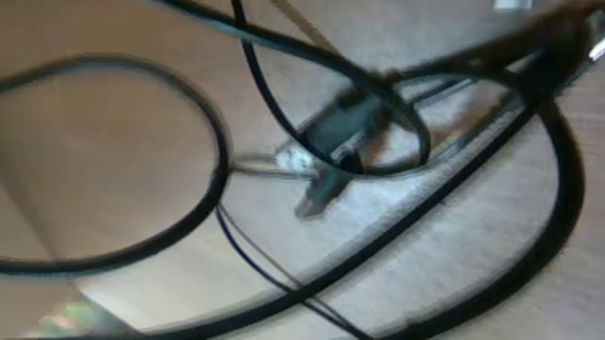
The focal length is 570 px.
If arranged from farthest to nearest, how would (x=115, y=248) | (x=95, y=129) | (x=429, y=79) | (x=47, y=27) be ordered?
(x=115, y=248) → (x=95, y=129) → (x=47, y=27) → (x=429, y=79)

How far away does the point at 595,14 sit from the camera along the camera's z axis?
13.8 centimetres

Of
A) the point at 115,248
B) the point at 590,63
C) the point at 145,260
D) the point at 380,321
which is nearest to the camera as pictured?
the point at 590,63

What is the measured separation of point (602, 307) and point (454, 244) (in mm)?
47

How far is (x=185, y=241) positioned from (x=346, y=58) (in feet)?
0.74

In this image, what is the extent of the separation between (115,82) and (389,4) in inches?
7.58

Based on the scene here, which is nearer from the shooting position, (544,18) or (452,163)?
(544,18)

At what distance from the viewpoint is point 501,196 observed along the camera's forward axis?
185 mm

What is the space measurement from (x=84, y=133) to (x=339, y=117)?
25.1 centimetres

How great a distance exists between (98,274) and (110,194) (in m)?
0.24

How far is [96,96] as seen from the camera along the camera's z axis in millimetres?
342

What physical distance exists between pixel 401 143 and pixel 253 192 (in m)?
0.10

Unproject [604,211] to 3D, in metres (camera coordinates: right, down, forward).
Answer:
(0.079, 0.011, 0.166)

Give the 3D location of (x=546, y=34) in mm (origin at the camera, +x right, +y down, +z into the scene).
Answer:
(57, -32, 148)

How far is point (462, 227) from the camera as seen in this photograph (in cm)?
20.3

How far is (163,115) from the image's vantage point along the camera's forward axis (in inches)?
11.71

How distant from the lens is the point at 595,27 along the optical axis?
5.49 inches

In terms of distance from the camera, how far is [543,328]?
20.6 centimetres

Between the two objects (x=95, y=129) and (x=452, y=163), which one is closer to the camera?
(x=452, y=163)

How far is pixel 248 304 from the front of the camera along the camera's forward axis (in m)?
0.37

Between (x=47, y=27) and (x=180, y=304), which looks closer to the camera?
(x=47, y=27)

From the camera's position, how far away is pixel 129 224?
1.435 feet

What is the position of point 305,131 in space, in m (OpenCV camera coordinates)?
(0.000, -0.015, 0.227)
